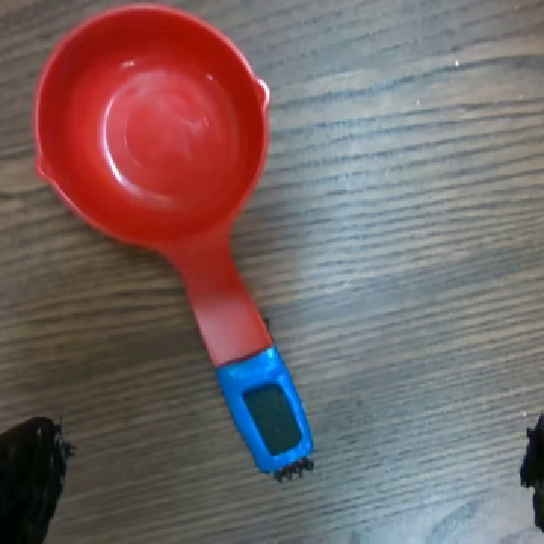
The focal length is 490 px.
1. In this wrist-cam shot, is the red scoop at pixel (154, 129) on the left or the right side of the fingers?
Left.
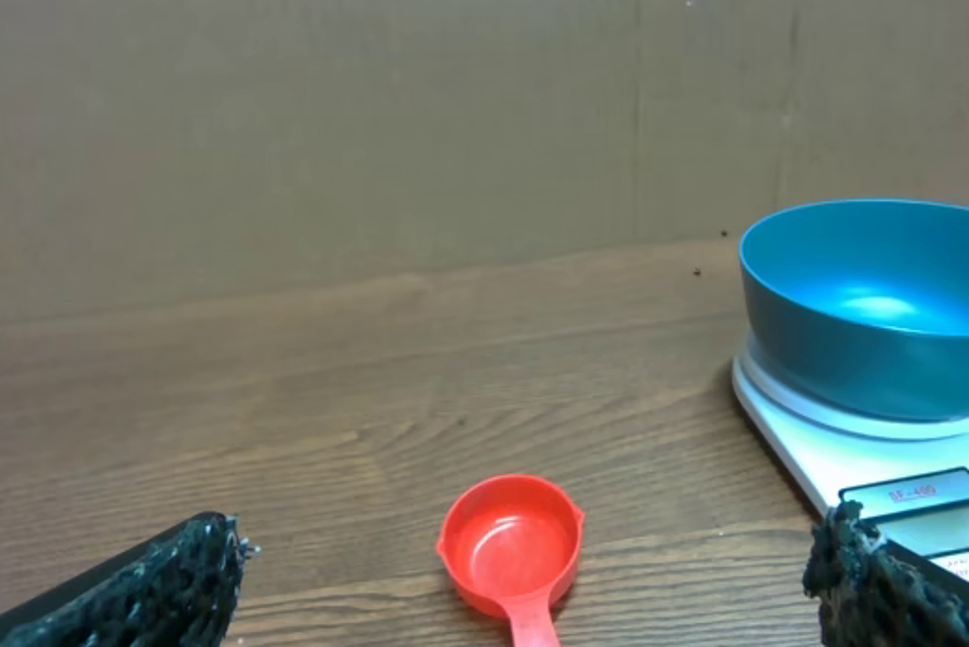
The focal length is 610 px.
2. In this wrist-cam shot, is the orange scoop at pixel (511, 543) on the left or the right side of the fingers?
Left.
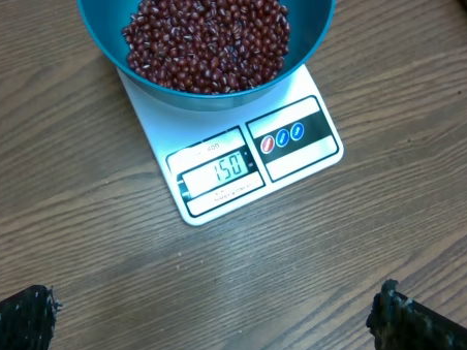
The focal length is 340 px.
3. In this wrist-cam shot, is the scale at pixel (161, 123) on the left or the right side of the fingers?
Left.
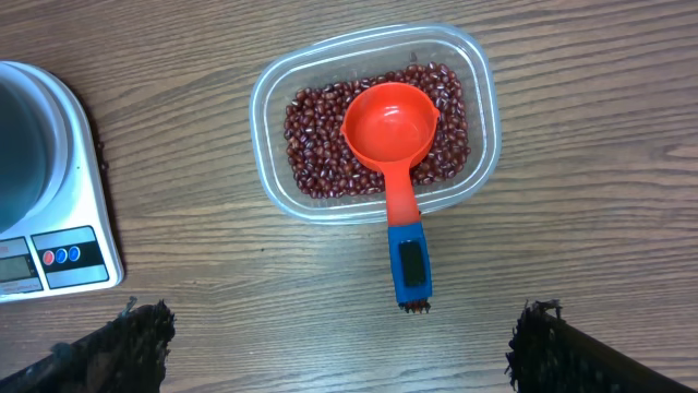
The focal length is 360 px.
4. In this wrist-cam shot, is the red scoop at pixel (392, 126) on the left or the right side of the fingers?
Right.
